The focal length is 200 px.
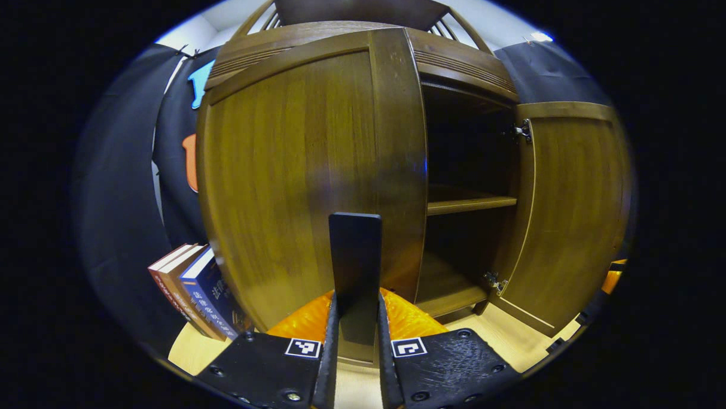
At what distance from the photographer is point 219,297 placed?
254 millimetres

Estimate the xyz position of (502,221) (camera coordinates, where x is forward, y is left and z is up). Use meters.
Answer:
(0.343, -0.312, -0.043)

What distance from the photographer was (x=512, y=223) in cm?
31.1

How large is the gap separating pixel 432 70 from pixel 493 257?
1.510 feet

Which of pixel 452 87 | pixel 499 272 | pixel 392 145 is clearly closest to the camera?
pixel 392 145

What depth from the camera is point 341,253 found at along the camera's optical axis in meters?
0.11

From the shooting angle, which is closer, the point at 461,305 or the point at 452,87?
the point at 452,87

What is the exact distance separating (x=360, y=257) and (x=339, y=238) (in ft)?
0.06

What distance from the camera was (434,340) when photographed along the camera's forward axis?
0.199ft

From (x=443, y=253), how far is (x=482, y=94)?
0.55 m

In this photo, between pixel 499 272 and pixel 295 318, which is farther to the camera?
pixel 499 272

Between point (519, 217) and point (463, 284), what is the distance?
0.836 ft

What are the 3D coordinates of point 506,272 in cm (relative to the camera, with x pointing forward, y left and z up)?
(31.8, -32.5, -17.4)

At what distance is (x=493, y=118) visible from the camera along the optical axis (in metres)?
0.31

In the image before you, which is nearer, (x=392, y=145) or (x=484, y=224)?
(x=392, y=145)

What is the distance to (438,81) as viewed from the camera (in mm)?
214

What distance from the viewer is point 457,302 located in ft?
1.19

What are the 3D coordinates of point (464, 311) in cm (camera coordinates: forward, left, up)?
(41.2, -29.2, -34.5)

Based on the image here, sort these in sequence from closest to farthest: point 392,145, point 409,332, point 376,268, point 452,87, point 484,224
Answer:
point 409,332 < point 376,268 < point 392,145 < point 452,87 < point 484,224

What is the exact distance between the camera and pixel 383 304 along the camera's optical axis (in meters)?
0.11

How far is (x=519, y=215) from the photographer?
0.29 m

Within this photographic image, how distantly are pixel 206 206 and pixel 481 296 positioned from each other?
0.58 meters

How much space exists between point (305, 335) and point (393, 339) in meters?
0.04
